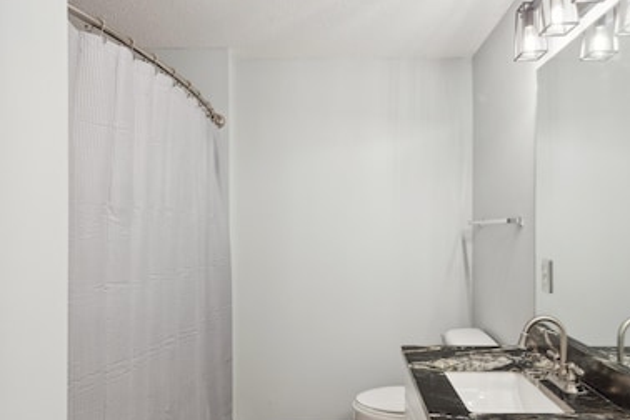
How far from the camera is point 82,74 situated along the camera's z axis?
162 cm

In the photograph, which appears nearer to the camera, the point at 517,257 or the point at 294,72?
the point at 517,257

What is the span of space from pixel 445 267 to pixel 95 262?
219 cm

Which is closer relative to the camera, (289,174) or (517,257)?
(517,257)

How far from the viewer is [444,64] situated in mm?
3278

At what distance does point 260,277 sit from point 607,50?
7.58 ft

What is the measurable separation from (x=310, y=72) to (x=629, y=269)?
7.64ft

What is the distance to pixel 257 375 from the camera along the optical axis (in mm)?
3268

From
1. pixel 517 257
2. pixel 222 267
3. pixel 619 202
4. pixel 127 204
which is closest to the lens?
pixel 619 202

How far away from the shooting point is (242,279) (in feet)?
10.8

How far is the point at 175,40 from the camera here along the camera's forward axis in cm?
309

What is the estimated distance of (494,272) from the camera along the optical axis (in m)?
2.72

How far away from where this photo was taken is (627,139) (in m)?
1.49

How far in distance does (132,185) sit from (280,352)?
1.78m

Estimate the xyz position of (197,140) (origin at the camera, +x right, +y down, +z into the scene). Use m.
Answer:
(-0.56, -0.33, 2.52)

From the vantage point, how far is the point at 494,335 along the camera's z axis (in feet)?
8.95

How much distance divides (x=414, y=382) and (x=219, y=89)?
2.23m

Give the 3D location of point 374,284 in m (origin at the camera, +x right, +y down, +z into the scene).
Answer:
(0.38, 0.48, 3.24)

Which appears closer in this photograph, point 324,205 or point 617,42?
point 617,42

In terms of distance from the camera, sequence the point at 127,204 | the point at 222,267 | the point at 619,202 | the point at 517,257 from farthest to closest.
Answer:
1. the point at 222,267
2. the point at 517,257
3. the point at 127,204
4. the point at 619,202

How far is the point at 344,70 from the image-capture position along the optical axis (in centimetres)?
330

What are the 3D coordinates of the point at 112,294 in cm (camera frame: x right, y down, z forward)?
(-66, 28, 171)

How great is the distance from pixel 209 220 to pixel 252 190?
668mm
